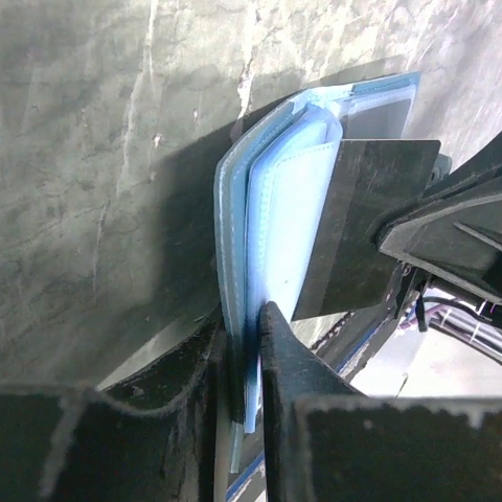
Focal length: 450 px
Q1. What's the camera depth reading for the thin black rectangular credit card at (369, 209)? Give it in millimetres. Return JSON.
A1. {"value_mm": 181}

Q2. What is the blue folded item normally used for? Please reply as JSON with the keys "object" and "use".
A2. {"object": "wallet", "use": "carrying cards and money"}

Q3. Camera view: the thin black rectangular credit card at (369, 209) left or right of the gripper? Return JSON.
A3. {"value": "right"}

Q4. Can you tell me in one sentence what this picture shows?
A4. A black gripper holds a light blue wallet over a scuffed grey surface, while a flat black card sits beside it near a second black gripper.

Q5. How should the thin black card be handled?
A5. Grip it by the edges without bending

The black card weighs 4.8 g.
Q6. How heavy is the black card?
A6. The black card weighs 4.8 g.

